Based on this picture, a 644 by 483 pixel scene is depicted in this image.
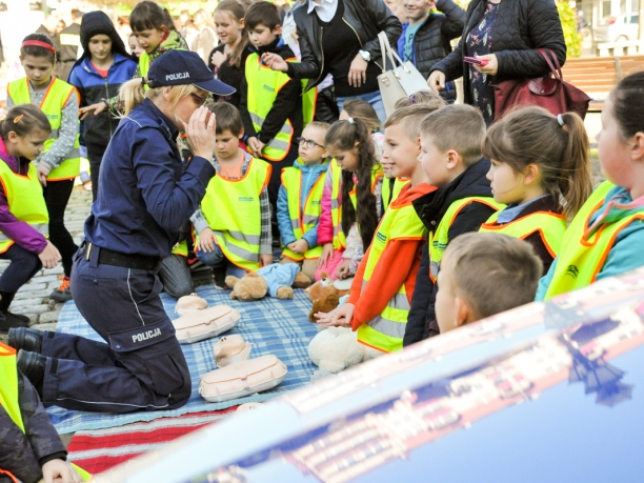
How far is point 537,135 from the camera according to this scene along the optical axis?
295 cm

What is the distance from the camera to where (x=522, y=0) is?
4661mm

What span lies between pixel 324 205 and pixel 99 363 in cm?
244

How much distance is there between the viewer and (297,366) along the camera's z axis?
450cm

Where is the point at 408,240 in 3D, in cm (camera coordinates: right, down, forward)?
(44, -1, 395)

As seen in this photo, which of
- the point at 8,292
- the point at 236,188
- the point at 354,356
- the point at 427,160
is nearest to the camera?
the point at 427,160

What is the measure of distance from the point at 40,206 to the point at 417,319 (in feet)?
10.1

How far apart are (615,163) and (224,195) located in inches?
171

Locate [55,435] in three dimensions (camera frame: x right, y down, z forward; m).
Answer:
(-0.98, 0.71, 2.84)

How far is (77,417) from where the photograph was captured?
3.95 metres

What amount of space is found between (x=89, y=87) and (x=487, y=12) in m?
3.75

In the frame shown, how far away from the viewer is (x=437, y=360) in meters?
1.23

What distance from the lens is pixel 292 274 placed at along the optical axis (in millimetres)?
5989

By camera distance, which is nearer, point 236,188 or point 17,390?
point 17,390

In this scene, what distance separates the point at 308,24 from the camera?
260 inches

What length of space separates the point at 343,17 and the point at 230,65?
51.4 inches

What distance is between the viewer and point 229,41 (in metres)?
7.21

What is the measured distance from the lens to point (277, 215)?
6.45m

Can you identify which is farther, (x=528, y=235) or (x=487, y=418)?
(x=528, y=235)

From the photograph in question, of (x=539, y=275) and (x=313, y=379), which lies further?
(x=313, y=379)

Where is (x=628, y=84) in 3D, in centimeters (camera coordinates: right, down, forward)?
(87, -44, 221)

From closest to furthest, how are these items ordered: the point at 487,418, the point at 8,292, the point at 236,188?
the point at 487,418 → the point at 8,292 → the point at 236,188

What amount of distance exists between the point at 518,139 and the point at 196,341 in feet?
9.05
